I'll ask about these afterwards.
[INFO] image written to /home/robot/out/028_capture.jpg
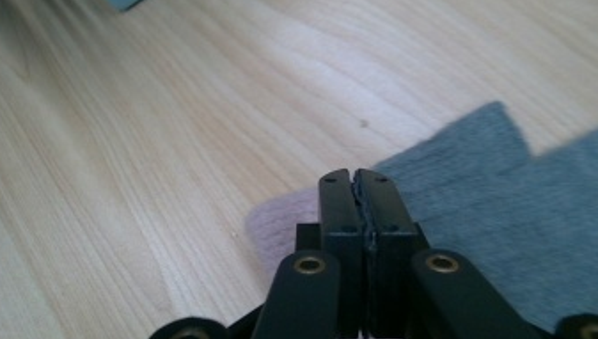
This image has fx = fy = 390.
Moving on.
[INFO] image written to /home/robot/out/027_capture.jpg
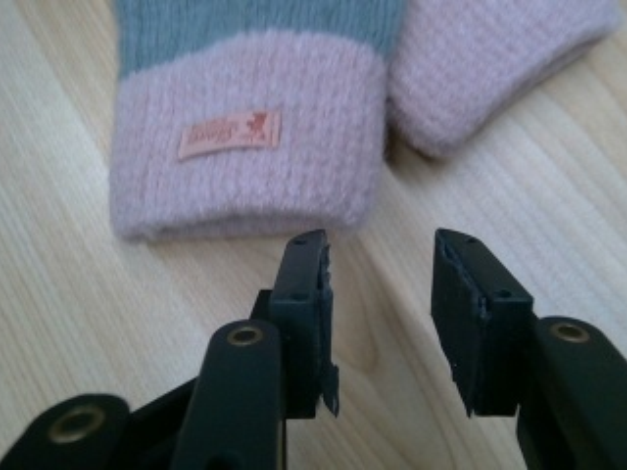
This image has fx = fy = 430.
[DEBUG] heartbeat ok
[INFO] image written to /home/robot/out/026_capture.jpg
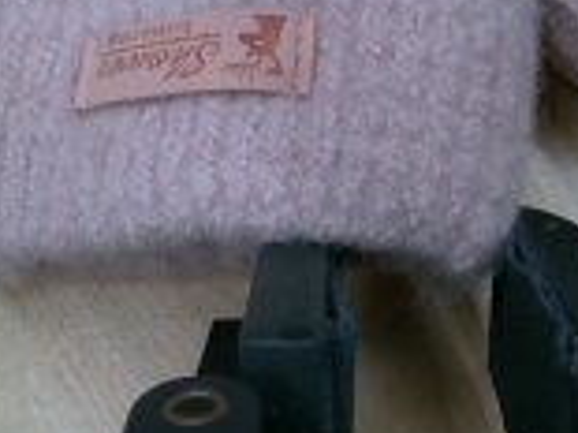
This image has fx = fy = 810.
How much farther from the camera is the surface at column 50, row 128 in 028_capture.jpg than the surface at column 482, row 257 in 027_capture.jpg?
113 millimeters

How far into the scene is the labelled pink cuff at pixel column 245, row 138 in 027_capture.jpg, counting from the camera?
119 millimeters

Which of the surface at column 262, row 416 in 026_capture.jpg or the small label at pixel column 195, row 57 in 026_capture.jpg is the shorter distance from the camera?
the surface at column 262, row 416 in 026_capture.jpg

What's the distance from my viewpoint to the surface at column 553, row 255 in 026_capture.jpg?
81 millimeters

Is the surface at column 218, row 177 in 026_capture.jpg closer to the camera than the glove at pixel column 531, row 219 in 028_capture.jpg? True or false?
true

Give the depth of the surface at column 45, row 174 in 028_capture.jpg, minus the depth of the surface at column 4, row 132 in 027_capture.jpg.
36 millimeters

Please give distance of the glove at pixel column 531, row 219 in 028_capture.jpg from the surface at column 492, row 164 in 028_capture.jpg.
27 millimeters

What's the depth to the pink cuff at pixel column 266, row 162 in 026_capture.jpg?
99 millimeters

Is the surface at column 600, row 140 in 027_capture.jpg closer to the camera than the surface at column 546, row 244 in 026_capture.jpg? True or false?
false

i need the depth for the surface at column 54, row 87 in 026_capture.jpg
108 millimeters

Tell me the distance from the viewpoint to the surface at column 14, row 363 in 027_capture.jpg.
133 millimeters

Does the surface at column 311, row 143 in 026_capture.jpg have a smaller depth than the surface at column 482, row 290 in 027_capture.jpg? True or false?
false

